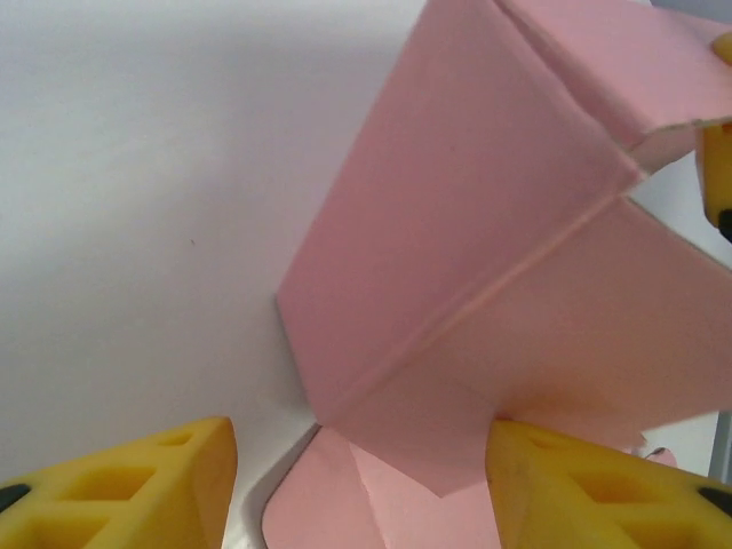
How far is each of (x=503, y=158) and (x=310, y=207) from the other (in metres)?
0.11

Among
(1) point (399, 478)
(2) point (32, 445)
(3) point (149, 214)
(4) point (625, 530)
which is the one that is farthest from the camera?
(1) point (399, 478)

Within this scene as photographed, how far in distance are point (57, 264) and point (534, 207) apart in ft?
0.37

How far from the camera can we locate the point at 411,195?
0.08 meters

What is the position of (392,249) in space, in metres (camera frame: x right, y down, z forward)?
(0.006, -0.005, 0.087)

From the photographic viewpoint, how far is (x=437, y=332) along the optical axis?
78mm

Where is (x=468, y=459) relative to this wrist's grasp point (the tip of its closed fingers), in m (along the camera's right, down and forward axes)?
(0.025, 0.012, 0.020)

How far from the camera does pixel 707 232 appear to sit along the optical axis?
387 millimetres

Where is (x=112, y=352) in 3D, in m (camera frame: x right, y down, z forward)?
(-0.064, 0.020, 0.115)

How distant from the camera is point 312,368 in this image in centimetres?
11.7

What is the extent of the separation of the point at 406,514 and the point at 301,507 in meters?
0.04

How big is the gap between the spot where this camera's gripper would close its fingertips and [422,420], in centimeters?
1.5

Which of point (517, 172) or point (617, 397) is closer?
point (517, 172)

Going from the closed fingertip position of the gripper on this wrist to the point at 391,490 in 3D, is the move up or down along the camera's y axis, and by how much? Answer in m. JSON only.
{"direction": "down", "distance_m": 0.037}

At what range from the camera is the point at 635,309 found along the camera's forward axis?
6.8 cm

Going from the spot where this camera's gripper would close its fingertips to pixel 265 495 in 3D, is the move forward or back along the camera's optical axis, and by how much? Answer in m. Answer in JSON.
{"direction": "forward", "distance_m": 0.034}

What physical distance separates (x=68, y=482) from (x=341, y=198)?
72 millimetres

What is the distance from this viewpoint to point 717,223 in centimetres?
12.2

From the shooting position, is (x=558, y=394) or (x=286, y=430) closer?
(x=558, y=394)

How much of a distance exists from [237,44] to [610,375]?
16.0 centimetres

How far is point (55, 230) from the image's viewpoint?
114 millimetres

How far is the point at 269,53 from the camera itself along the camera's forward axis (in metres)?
0.17

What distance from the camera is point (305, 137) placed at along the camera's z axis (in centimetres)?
17.1

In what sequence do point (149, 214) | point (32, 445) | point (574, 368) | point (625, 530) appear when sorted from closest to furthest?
point (625, 530) < point (574, 368) < point (32, 445) < point (149, 214)

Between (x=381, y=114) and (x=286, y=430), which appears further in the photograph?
(x=286, y=430)

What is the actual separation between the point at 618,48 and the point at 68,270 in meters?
0.13

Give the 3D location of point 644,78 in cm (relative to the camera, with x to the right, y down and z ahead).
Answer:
(4.2, -2.9, 6.5)
